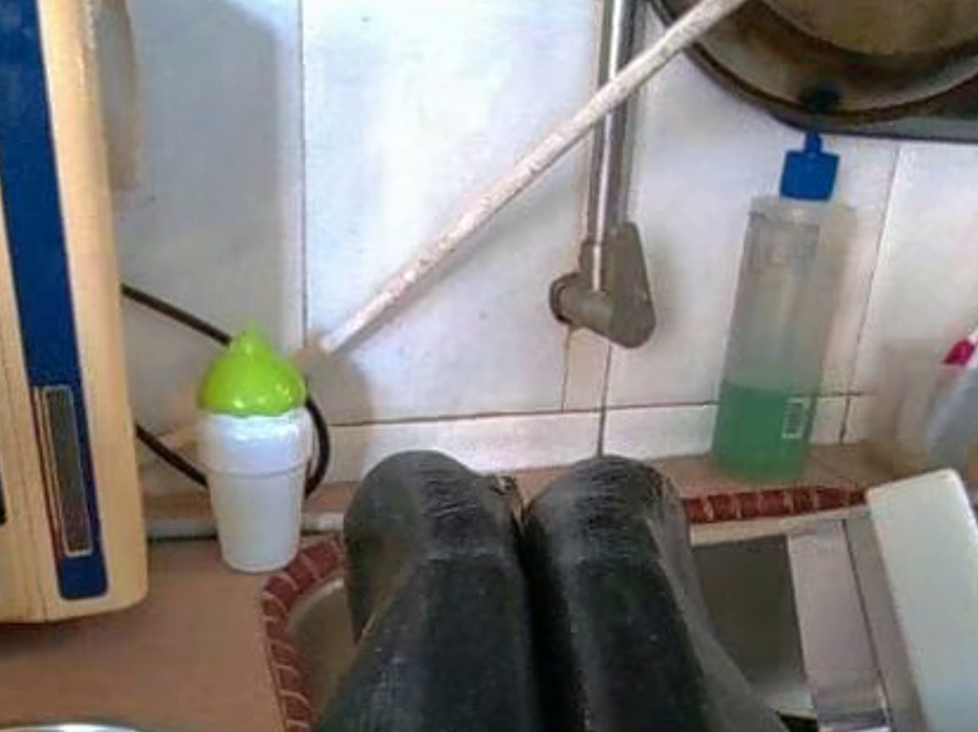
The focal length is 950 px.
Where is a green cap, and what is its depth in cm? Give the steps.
Location: (252, 384)
Endpoints: (218, 359), (277, 413)
Apparent span = √((277 − 218)² + (413 − 359)²) = 80 px
Actual span ≈ 3.6 cm
Depth = focal length × actual span / apparent span = 950 × 3.6 / 80 = 42.8 cm
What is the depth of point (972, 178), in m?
0.636
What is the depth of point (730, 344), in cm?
59.4
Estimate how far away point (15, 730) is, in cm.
28.7
